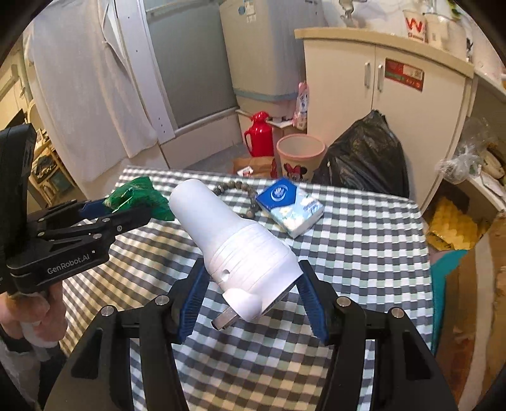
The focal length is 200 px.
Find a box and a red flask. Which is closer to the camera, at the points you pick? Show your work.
Box: pixel (288, 204), depth ≈ 23.1 cm
Red flask: pixel (261, 131), depth ≈ 91.7 cm
Depths: 23.1 < 91.7
Answer: box
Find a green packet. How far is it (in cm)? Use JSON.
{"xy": [138, 193], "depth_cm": 15.7}
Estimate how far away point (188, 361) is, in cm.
13.9
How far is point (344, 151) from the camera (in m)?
0.647
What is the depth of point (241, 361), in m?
0.138
